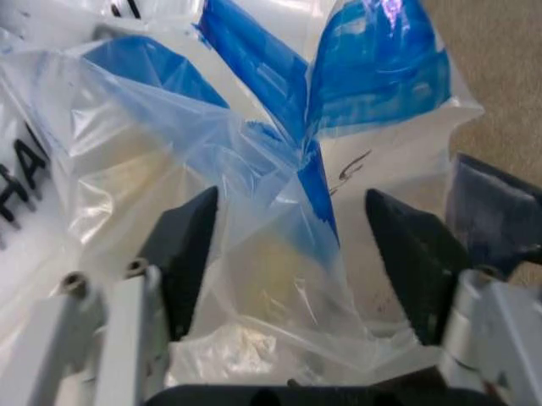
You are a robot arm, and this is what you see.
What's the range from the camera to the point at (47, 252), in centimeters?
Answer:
21.9 cm
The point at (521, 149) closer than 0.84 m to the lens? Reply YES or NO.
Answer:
YES
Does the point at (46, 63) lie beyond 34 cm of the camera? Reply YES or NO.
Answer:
NO
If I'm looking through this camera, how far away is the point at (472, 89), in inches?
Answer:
23.9 in
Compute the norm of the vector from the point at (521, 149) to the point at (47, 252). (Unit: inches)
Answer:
28.6 in
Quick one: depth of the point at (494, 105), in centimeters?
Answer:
57.2 cm
